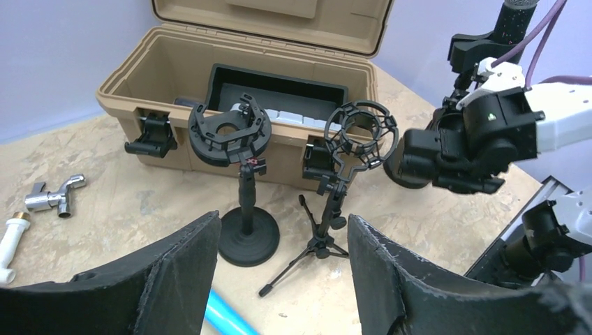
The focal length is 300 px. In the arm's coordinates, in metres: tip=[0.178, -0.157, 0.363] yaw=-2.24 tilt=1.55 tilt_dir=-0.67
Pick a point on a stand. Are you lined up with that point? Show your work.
Stand: at (249, 233)
Going straight down, the gripper lands: below the picture
Gap right in the picture ≈ -0.038 m
Gap up in the picture ≈ 0.169 m
Picture right, in the arm's axes = (cos(yaw), sin(yaw)) = (cos(-2.24), sin(-2.24)) = (-0.620, -0.784)
Picture up, in the arm's axes = (-sin(yaw), cos(yaw)) = (0.784, -0.620)
Move = gap right · picture right + gap up · picture up = -0.038 · (-0.620, -0.784) + 0.169 · (0.784, -0.620) = (0.156, -0.075) m
Goal = tip + move = (0.178, -0.157) + (0.156, -0.075) = (0.334, -0.232) m
Length of the move = √(0.156² + (-0.075)²) = 0.173 m
Lined up (within 0.02 m)? 0.173 ≥ 0.02, so no
